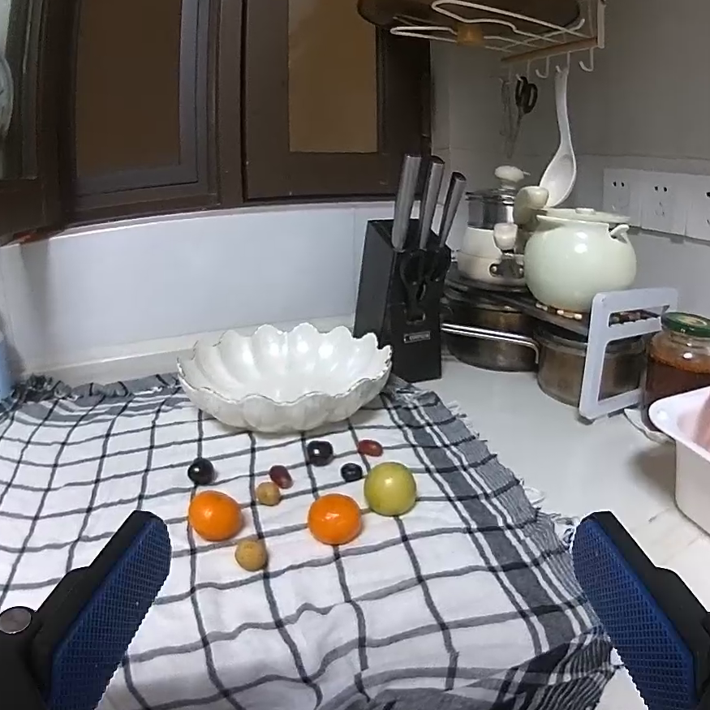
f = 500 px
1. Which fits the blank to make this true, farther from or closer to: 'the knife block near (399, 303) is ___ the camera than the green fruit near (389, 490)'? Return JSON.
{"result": "farther from"}
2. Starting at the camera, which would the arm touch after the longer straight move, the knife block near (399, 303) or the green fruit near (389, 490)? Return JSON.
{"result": "the knife block"}
